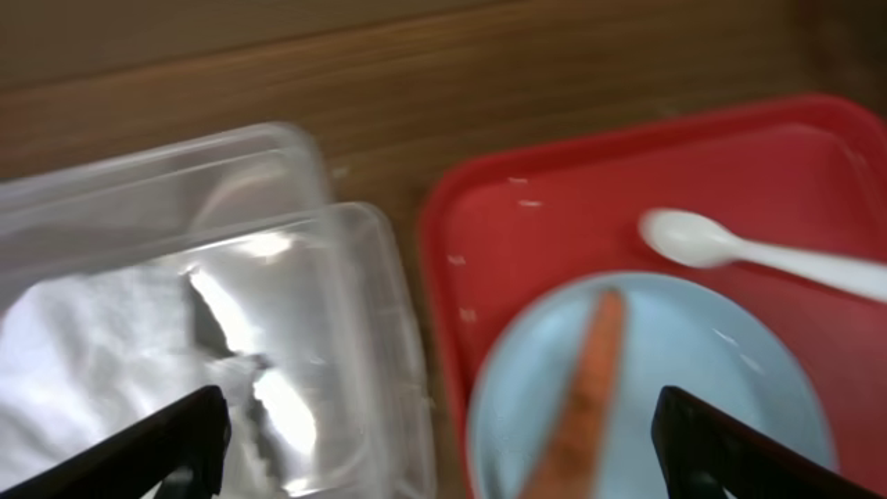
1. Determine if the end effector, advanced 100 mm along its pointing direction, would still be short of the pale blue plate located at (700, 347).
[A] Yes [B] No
[A] Yes
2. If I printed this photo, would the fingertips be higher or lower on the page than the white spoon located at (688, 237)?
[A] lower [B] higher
[A] lower
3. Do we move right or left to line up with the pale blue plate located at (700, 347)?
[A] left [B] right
[B] right
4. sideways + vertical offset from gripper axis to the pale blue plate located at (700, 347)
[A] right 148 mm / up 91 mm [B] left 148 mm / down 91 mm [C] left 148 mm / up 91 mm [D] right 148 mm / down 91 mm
[D] right 148 mm / down 91 mm
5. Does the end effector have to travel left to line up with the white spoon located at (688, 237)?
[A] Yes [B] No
[B] No
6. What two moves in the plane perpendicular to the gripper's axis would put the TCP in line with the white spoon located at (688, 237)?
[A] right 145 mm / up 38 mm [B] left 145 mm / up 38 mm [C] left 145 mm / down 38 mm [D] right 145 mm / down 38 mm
[D] right 145 mm / down 38 mm
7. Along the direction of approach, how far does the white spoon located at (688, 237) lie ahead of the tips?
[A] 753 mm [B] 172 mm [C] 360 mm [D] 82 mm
[B] 172 mm
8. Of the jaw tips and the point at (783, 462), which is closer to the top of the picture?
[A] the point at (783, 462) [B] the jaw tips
[B] the jaw tips
